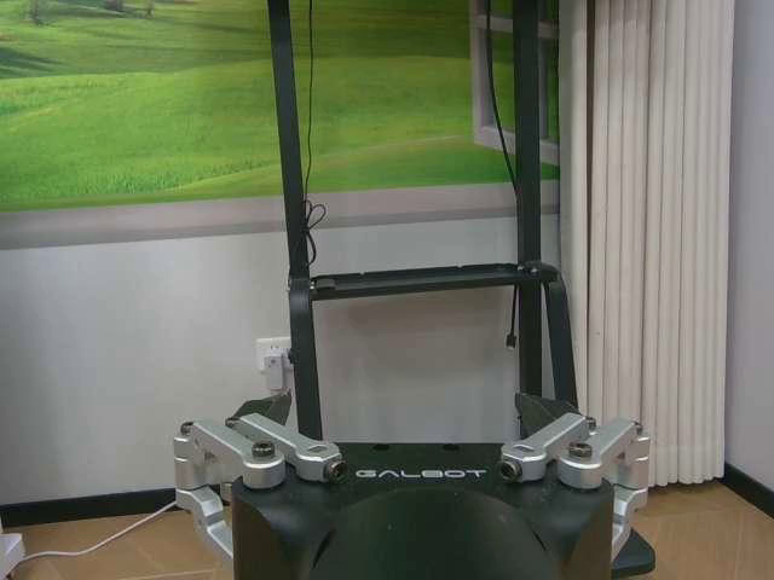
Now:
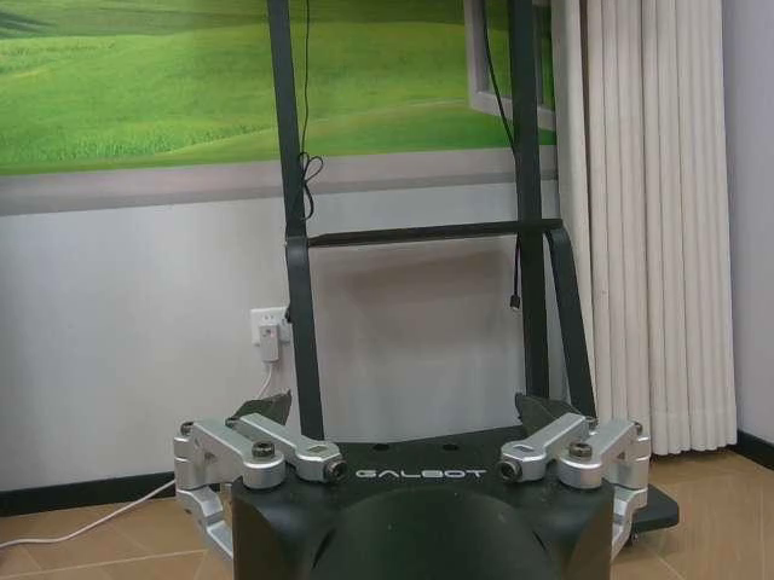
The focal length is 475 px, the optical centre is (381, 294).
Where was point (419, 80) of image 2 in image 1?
[423, 115]
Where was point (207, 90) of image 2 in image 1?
[213, 126]
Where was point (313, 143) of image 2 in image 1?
[317, 179]
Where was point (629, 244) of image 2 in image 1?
[626, 286]
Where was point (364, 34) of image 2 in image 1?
[369, 69]
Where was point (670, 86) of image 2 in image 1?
[675, 129]
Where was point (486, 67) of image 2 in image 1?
[491, 101]
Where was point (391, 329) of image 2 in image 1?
[391, 358]
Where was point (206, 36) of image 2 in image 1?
[212, 73]
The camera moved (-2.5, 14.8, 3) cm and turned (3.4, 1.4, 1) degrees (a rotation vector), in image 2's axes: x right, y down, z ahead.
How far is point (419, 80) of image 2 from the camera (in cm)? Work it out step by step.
Same point in image 1: (423, 115)
Lens distortion: small
With the camera's turn undone = (423, 115) rotated by (-3.4, -1.4, -1) degrees = (408, 146)
Shift in y = 146 - 80 = 66 px
Pixels from centre = 146 - 294 = -148 px
Depth = (focal length * move down - pixels from centre * move ahead) / shift = (475 * 14.8 - (-148) * 3) / 66 = (7030 - (-444)) / 66 = 7474 / 66 = 113.2 cm
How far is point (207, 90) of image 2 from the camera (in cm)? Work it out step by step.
Same point in image 1: (213, 126)
Lens distortion: small
With the camera's turn undone = (213, 126) rotated by (-3.4, -1.4, -1) degrees = (200, 159)
Shift in y = 159 - 90 = 69 px
Pixels from centre = 159 - 294 = -135 px
Depth = (focal length * move down - pixels from centre * move ahead) / shift = (475 * 14.8 - (-135) * 3) / 69 = (7030 - (-405)) / 69 = 7435 / 69 = 107.8 cm
